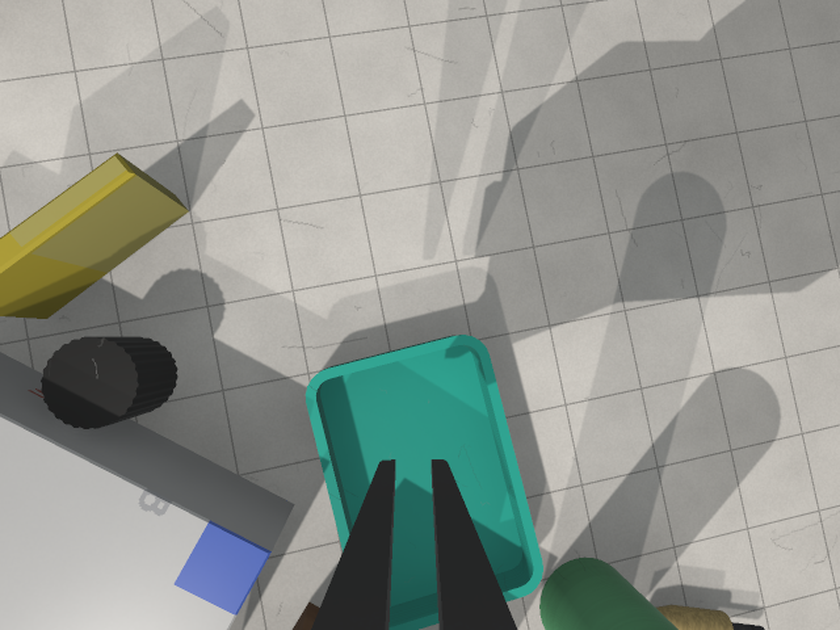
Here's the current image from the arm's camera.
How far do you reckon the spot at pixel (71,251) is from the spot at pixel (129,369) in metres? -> About 0.035 metres
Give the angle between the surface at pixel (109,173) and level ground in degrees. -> About 0°
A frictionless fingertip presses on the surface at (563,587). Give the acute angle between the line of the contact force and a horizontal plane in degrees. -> About 0°
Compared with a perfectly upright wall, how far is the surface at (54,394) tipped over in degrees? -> About 90°
